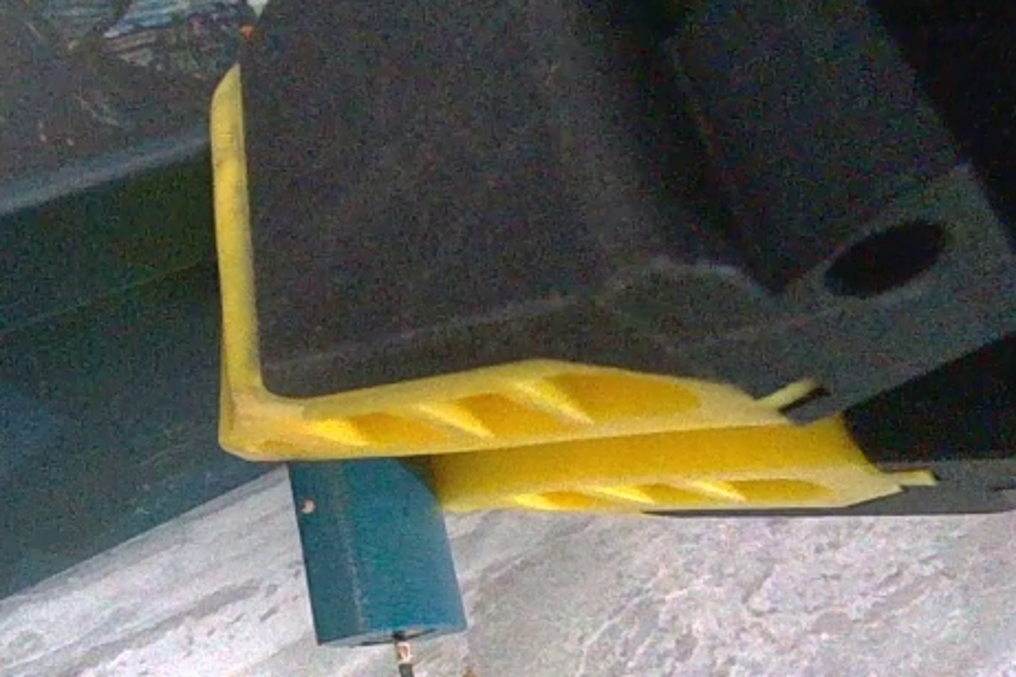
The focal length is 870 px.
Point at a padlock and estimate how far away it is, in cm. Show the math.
Pixel: (375, 552)
Opposite edges: (304, 560), (448, 537)
Span in the image = sqrt((448 - 304)**2 + (560 - 537)**2) = 146 px
Physical span ~ 1.6 cm
Distance = focal length * physical span / span in the image = 870 * 1.6 / 146 = 9.5 cm
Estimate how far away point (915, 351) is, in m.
0.051
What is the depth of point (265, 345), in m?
0.067
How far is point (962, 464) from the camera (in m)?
0.063
